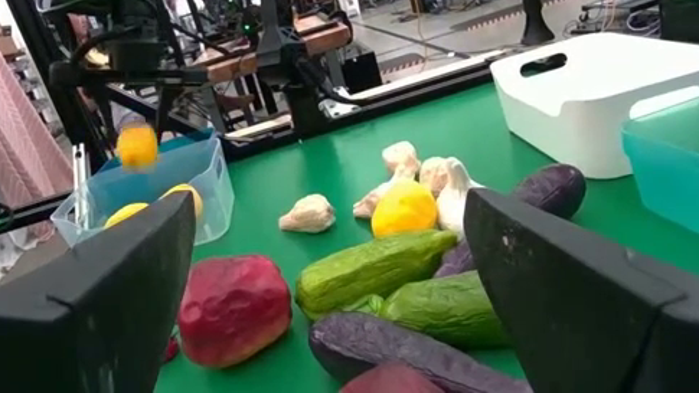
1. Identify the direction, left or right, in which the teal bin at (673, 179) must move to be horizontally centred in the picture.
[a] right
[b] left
b
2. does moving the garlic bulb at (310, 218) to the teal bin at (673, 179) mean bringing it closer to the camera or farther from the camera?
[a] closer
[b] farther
a
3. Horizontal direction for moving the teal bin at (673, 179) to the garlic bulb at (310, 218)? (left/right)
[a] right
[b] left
b
